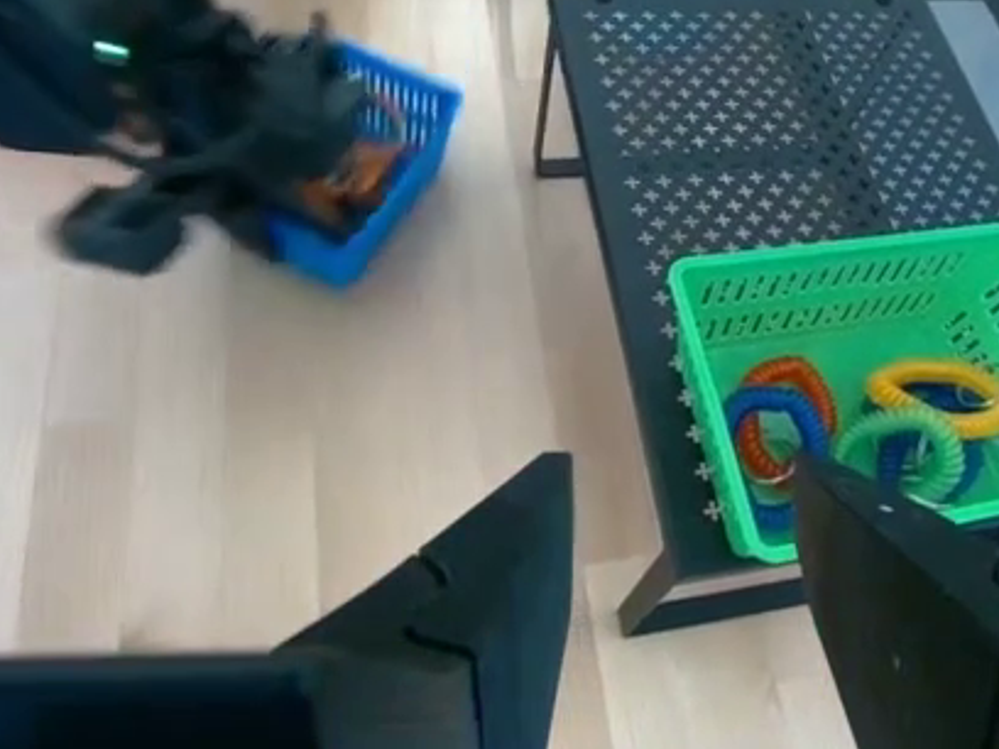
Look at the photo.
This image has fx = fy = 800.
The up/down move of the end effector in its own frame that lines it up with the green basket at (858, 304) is 4.5 cm down.
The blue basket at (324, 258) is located 41.3 cm from the end effector's fingertips.
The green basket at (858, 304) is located 25.1 cm from the end effector's fingertips.
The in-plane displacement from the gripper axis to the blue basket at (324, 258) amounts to 18.6 cm left and 5.7 cm down.
